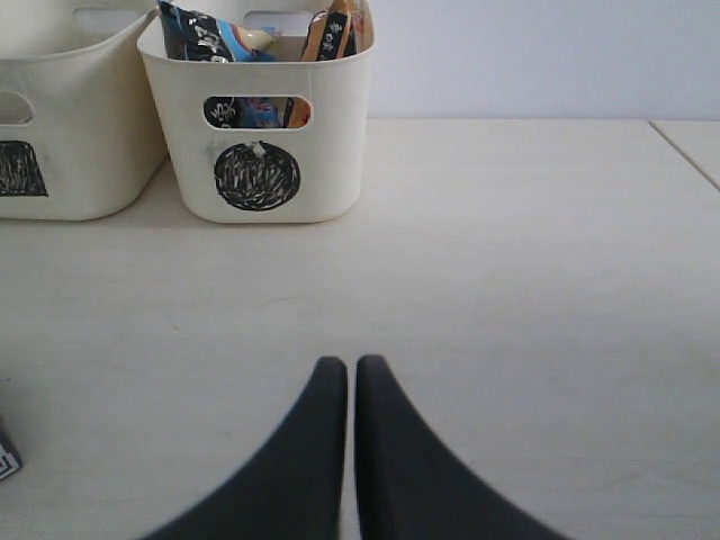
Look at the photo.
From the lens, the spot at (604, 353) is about 36.0 centimetres away.
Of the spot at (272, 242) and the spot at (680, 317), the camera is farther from the spot at (272, 242).
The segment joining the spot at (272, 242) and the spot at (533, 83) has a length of 37.7 centimetres.
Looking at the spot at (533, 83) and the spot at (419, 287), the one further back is the spot at (533, 83).
